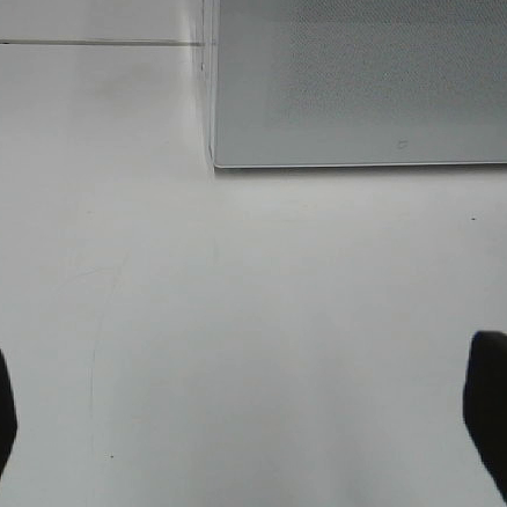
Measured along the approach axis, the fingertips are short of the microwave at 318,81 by 38.2 centimetres.
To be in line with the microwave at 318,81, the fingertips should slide 6.9 centimetres to the right.
